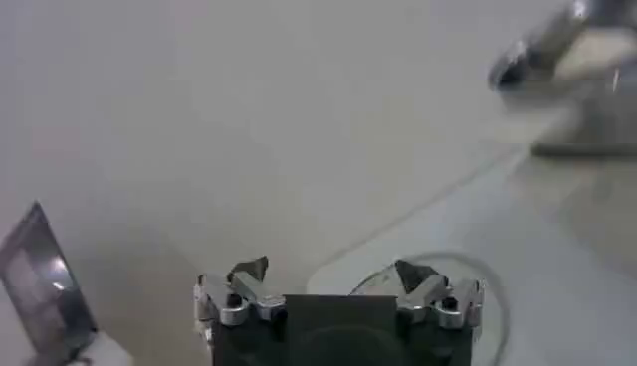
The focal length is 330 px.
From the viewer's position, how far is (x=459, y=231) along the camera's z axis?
1.766 ft

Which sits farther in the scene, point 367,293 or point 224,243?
point 224,243

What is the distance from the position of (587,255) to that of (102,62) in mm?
816

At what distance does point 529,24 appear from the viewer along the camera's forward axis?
57.0cm

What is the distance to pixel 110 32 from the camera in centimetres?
59.6

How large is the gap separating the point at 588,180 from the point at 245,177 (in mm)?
568

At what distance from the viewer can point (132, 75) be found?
63.2 cm

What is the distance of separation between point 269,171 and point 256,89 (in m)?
0.167

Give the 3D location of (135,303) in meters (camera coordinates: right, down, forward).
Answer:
(-0.451, 0.301, 0.814)

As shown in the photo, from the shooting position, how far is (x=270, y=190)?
0.699 meters

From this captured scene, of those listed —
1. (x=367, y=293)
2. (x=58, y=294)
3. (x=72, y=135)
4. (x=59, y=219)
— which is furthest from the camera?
(x=59, y=219)

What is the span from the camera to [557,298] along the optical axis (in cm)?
33.7

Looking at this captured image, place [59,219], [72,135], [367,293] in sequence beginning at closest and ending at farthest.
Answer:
[367,293], [72,135], [59,219]

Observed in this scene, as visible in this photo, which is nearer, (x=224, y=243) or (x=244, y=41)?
(x=244, y=41)

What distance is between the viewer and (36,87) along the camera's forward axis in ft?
2.109

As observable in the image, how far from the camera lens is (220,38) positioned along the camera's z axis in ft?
1.976

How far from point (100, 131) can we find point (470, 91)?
74.1 centimetres

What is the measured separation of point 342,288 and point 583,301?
0.378 metres

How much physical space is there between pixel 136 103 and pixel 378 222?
553mm

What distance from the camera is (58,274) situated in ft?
1.896

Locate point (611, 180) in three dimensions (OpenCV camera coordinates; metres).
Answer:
(0.232, -0.002, 0.256)

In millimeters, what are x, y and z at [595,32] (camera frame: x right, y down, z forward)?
(286, -154, 335)

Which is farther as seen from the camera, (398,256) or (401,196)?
(401,196)
